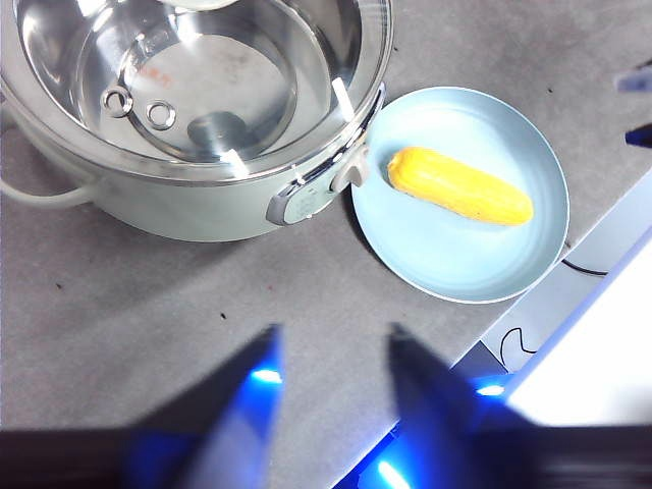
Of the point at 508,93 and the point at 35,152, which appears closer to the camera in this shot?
the point at 35,152

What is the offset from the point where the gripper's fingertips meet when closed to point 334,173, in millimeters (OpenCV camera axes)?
(1, -73, 168)

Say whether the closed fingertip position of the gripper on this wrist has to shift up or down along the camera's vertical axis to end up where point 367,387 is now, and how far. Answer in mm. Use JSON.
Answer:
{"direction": "down", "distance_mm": 89}

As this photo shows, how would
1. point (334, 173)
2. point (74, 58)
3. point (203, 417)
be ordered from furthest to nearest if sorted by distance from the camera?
1. point (74, 58)
2. point (334, 173)
3. point (203, 417)

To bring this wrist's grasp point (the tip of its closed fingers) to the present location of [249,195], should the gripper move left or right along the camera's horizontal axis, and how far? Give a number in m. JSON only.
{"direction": "left", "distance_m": 0.050}

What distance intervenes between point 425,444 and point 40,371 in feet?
1.09

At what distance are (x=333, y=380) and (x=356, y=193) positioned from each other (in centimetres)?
15.8

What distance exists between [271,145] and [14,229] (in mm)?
211

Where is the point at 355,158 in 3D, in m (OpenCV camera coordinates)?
(0.014, -0.057, 0.304)

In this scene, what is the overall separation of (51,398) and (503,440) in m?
0.36

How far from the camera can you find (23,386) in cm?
33.6

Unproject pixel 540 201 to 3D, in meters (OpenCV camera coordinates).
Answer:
(0.190, -0.040, 0.427)

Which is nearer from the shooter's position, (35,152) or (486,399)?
(486,399)

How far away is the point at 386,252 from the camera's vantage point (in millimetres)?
396

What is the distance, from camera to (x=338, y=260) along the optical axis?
397 mm

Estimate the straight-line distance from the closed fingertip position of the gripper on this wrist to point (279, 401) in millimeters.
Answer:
252

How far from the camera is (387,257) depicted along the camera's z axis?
39.3 cm

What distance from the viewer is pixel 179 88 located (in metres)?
0.38

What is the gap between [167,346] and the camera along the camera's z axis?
1.176ft

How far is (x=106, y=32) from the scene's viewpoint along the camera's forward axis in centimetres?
34.5

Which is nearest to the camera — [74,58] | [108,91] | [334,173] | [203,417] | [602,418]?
[203,417]

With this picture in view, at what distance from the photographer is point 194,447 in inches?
3.26

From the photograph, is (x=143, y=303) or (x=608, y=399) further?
(x=608, y=399)

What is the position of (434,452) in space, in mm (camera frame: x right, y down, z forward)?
(23, 47, 106)

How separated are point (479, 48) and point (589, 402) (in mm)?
351

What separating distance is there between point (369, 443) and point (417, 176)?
0.22 m

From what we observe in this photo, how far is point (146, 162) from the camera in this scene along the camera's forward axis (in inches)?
9.85
